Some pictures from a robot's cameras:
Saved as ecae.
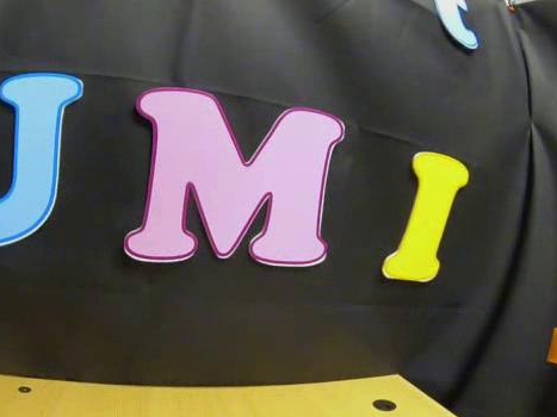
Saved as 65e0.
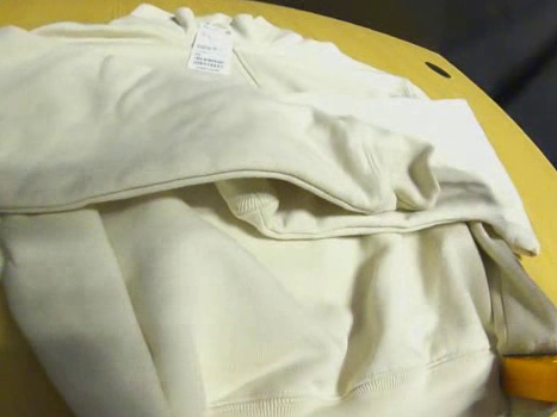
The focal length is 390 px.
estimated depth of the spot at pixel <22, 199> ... 14.2 centimeters
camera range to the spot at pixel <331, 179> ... 19.9 centimeters
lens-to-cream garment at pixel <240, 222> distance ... 19.5 centimeters
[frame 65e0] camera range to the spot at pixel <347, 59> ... 44.0 centimeters
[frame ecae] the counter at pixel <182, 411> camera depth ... 58.3 centimeters
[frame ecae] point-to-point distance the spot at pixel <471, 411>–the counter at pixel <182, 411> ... 82.3 centimeters
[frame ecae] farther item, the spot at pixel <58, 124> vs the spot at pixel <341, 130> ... the spot at pixel <341, 130>
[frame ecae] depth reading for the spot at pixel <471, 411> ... 84.6 centimeters
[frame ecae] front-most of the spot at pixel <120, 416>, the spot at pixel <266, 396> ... the spot at pixel <120, 416>
